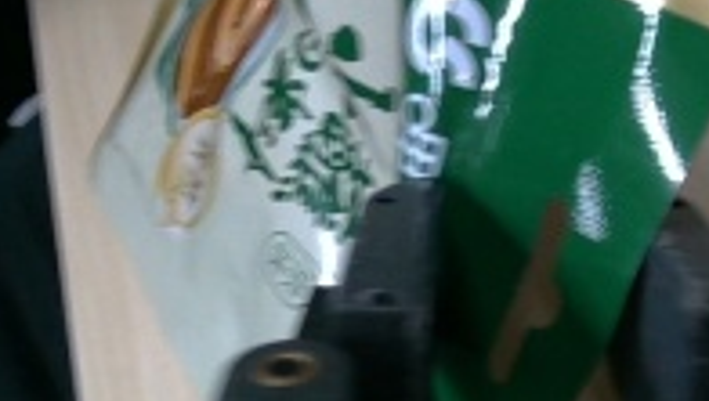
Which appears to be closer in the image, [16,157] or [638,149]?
[638,149]

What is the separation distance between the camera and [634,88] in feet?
0.26

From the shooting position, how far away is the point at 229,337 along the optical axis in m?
0.18

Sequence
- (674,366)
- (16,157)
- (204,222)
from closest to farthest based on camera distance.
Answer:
1. (674,366)
2. (204,222)
3. (16,157)

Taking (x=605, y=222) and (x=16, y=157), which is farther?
(x=16, y=157)

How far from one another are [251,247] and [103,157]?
0.283 ft

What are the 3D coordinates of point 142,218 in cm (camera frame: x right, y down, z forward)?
(-5.6, 0.5, 21.8)

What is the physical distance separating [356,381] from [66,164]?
0.21m

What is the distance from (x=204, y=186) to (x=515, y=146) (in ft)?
0.40

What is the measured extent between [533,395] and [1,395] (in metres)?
0.28

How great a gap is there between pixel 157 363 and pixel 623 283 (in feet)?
0.44

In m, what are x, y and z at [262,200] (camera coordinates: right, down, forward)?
(-0.020, 0.000, 0.179)

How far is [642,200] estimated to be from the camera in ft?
0.26

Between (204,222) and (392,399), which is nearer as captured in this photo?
(392,399)

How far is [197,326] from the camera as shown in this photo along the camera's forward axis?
186mm

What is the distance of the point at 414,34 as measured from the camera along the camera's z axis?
10.2cm

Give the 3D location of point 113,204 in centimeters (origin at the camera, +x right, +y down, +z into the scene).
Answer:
(-6.7, 0.1, 23.0)

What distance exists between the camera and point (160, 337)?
0.19 m

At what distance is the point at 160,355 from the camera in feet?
0.62

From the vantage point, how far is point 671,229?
8.2cm

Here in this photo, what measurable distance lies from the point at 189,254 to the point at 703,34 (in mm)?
148

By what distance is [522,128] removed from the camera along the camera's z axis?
8.9 centimetres

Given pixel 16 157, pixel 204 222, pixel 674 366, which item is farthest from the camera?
pixel 16 157
